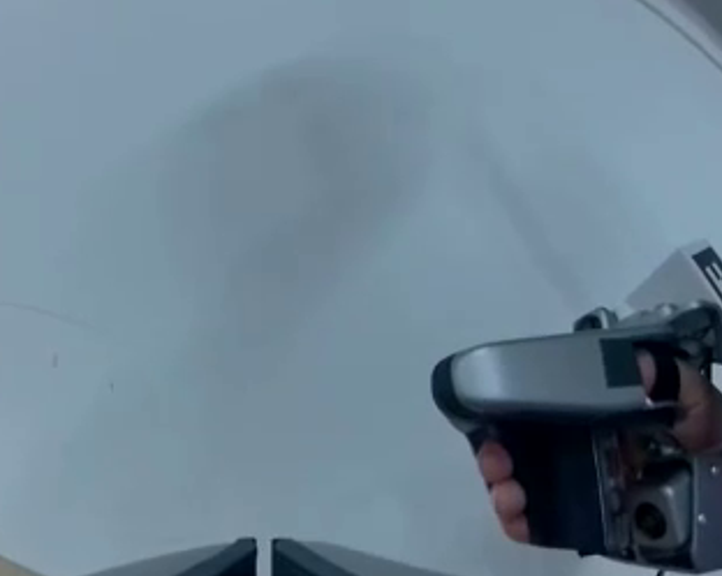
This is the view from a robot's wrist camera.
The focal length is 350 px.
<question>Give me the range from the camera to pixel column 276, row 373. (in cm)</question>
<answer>Approximately 30.0 cm.</answer>
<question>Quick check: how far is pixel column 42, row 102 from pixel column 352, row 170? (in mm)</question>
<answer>Approximately 391 mm.</answer>
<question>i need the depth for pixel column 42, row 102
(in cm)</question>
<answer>Approximately 31.0 cm.</answer>
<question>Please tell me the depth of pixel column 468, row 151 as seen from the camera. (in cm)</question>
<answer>Approximately 41.8 cm.</answer>
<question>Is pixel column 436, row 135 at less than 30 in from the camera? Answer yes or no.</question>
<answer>Yes.</answer>
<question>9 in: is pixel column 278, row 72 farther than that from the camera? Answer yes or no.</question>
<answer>Yes.</answer>
